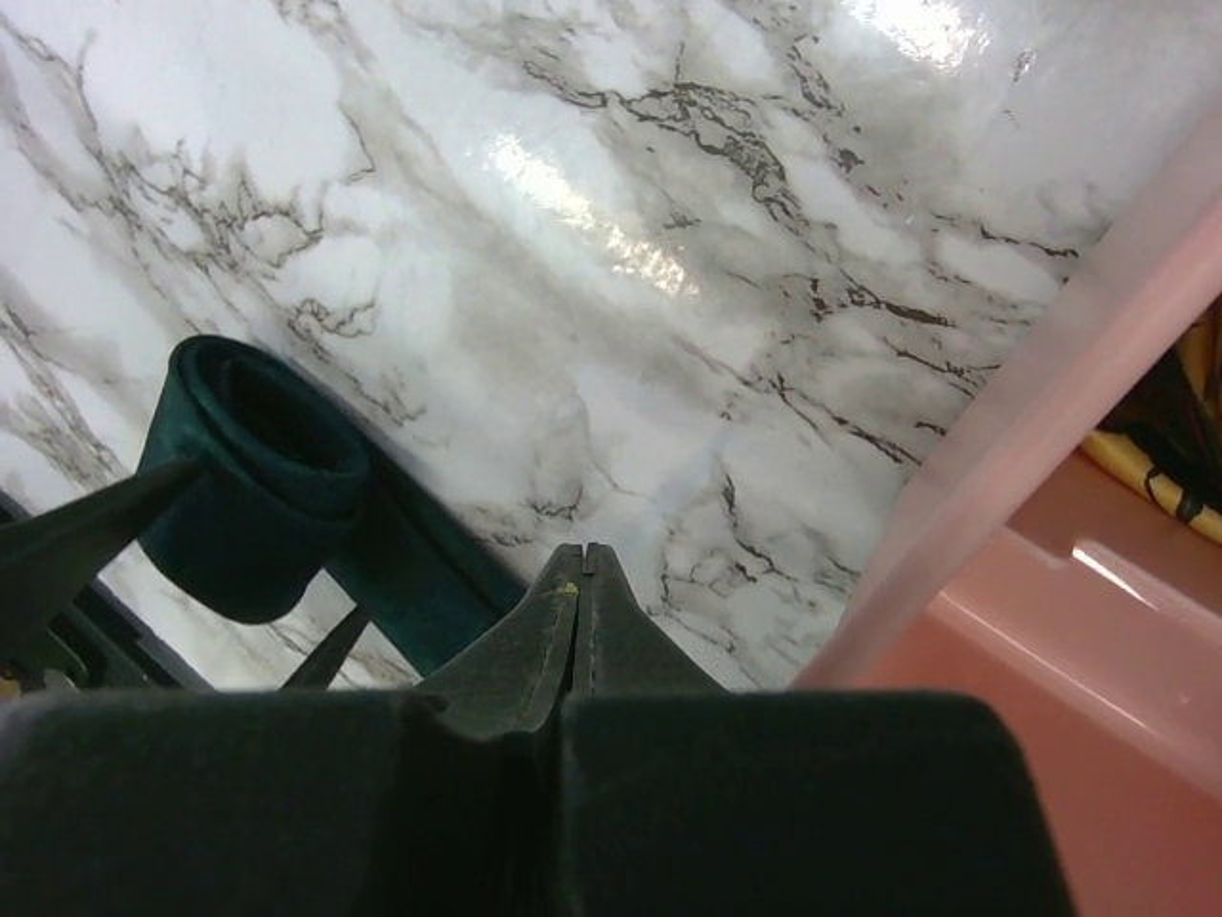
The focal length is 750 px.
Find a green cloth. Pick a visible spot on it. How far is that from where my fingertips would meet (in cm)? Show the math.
Where the fingertips would meet: at (585, 561), depth ≈ 14.9 cm
Green cloth: at (298, 497), depth ≈ 19.8 cm
Ahead = object depth - fingertip depth = 19.8 - 14.9 = 4.9 cm
Right of the fingertips ≈ -7.8 cm
Down from the fingertips ≈ -1.0 cm
Distance = √(ahead² + right² + down²) = √(4.9² + (-7.8)² + (-1.0)²) = 9.3 cm
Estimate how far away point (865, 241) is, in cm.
14.7
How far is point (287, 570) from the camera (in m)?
0.208
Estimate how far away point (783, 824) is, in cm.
3.0
